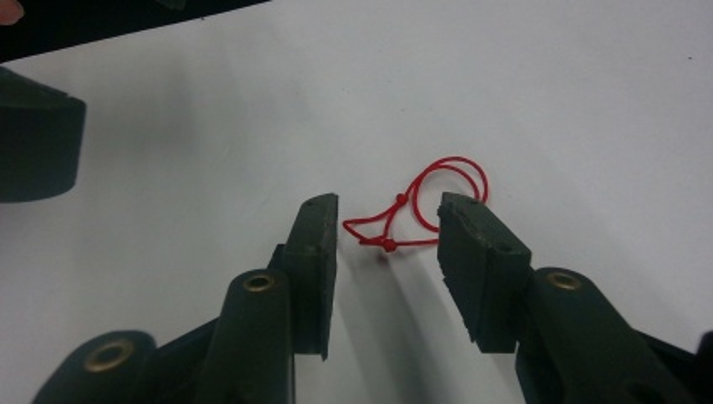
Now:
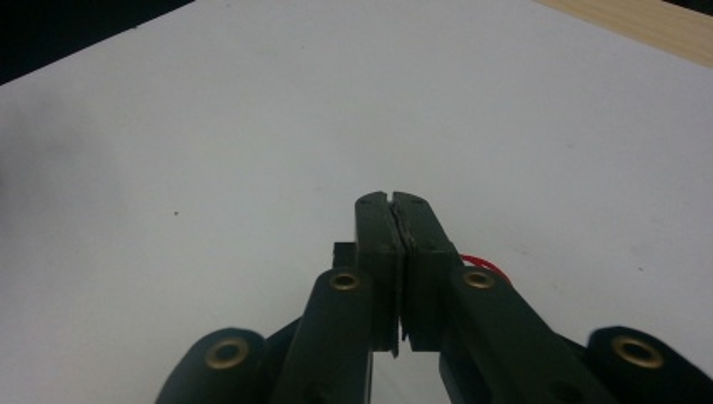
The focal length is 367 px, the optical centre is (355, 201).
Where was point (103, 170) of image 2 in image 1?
[379, 179]
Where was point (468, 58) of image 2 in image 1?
out of view
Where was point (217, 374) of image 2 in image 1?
on the gripper
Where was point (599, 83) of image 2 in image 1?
out of view
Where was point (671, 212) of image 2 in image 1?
out of view
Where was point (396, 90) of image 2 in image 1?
out of view
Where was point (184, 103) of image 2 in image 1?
[496, 100]
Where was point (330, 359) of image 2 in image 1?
on the gripper
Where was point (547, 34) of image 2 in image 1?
out of view
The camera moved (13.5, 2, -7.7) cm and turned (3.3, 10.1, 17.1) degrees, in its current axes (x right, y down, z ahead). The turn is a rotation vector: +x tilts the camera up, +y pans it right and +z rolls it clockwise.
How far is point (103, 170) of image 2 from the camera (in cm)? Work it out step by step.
Same point in image 1: (379, 179)
Lens distortion: small
Corrected for the turn = (379, 179) rotated by (-3.3, -10.1, -17.1) degrees = (311, 203)
Disparity in x = 311 − 103 = 208 px
Pixels from centre = 311 − 355 = -44 px
Depth = (focal length × move right − pixels from centre × move ahead) ÷ disparity = (367 × 13.5 − (-44) × (-7.7)) ÷ 208 = (4954.5 − 338.8) ÷ 208 = 4615.7 ÷ 208 = 22.2 cm
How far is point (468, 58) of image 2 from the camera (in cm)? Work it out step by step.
Same point in image 1: out of view, so can't triangulate
Depth ≈ 24.4 cm
